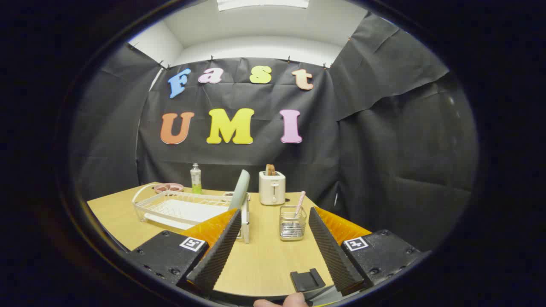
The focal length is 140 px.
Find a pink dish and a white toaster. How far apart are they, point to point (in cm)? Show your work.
Pink dish: pixel (168, 187), depth ≈ 66.2 cm
White toaster: pixel (272, 187), depth ≈ 63.7 cm
Difference across the image ≈ 68.9 cm
Depth difference = 66.2 - 63.7 = 2.5 cm
Straight-line distance = √(difference across the image² + depth difference²) = √(68.9² + 2.5²) = 68.9 cm
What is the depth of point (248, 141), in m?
0.972
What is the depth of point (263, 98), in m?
0.991
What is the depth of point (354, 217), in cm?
73.8
